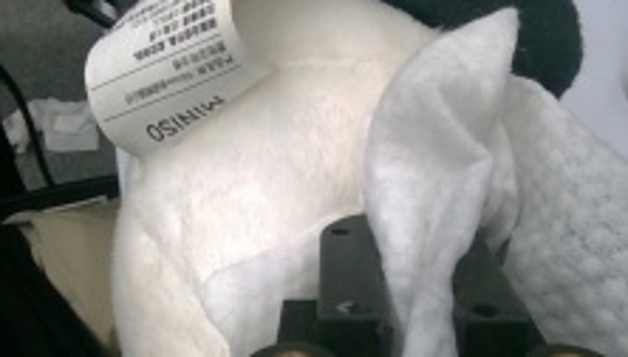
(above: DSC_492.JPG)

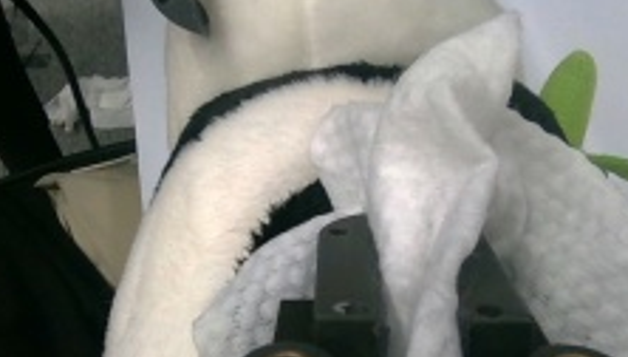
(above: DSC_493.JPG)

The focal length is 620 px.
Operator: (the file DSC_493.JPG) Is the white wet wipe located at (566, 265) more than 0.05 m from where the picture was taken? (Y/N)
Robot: Y
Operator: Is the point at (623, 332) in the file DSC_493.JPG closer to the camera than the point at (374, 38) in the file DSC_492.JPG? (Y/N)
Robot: Y
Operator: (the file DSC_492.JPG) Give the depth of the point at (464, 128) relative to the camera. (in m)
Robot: roughly 0.100 m
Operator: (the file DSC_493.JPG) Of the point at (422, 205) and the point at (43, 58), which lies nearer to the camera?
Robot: the point at (422, 205)
